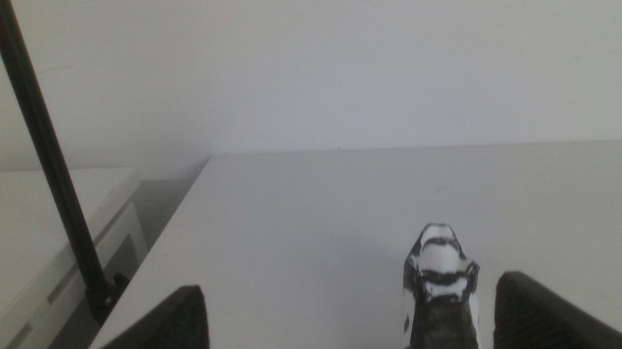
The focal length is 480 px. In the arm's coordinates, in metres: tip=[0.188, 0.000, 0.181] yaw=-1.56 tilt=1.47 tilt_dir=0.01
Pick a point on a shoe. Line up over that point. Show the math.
Shoe: pixel (440, 307)
Going straight down, the gripper lands: below the picture
Offset right in the picture ~ 0.055 m
Offset up in the picture ~ 0.133 m
Picture right, in the arm's axes = (cos(yaw), sin(yaw)) = (cos(-1.56), sin(-1.56)) = (0.011, -1.000)
Picture up, in the arm's axes = (-sin(yaw), cos(yaw)) = (1.000, 0.011)
Move = offset right * picture right + offset up * picture up = 0.055 * (0.011, -1.000) + 0.133 * (1.000, 0.011) = (0.134, -0.054) m
Target = tip + move = (0.188, 0.000) + (0.134, -0.054) = (0.322, -0.054) m
Distance to move = sqrt(0.134**2 + (-0.054)**2) = 0.144 m
Lined up before moving (within 0.02 m)? 0.144 >= 0.02, so no
